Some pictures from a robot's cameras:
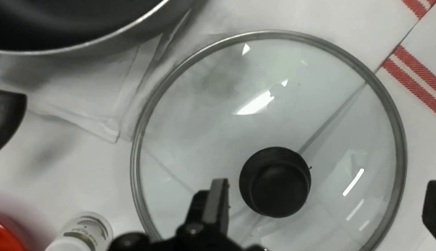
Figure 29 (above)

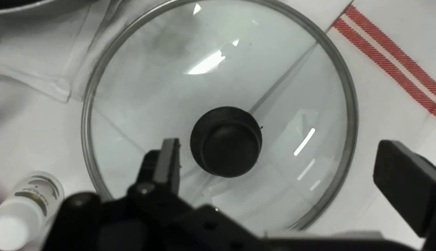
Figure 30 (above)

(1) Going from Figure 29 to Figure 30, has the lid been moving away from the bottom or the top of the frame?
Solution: The bottom
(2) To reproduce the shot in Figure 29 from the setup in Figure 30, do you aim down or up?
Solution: Up
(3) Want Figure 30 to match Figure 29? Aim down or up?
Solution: Up
